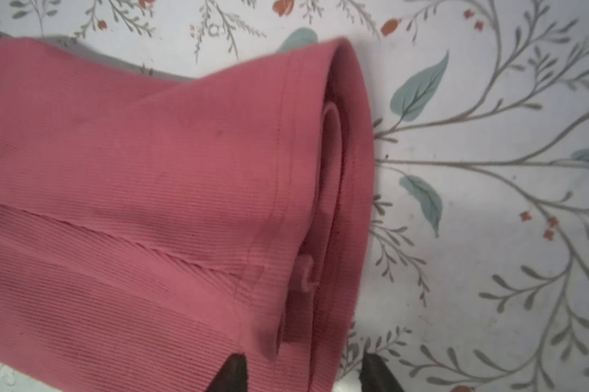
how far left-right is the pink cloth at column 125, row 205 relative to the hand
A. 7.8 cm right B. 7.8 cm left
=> B
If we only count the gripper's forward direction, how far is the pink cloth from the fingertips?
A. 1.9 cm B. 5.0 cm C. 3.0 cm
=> B
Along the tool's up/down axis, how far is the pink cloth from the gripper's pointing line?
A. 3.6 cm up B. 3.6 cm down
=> A
